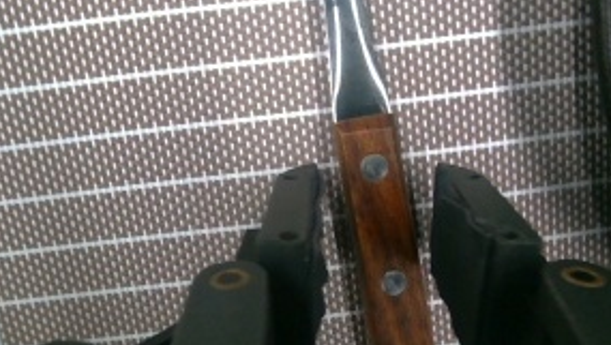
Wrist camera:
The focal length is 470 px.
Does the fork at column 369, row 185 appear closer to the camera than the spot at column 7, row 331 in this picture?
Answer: Yes.
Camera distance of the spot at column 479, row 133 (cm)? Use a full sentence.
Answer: Relative to the camera, the spot at column 479, row 133 sits at a depth of 11.1 cm.
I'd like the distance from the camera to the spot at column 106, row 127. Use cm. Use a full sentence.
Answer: Measured from the camera, the spot at column 106, row 127 is 11.3 cm away.
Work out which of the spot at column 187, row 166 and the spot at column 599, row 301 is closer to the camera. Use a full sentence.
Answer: In this photo, of the spot at column 187, row 166 and the spot at column 599, row 301, the one closer to the camera is the spot at column 599, row 301.
